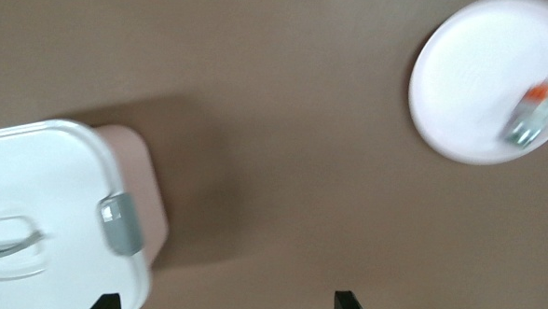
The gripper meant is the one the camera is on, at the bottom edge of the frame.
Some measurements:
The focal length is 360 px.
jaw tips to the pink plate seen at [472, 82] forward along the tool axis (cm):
28.1
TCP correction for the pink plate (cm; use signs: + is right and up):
[28.0, 13.0]
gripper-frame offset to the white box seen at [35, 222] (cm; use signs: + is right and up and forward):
[-22.3, -2.7, 22.8]
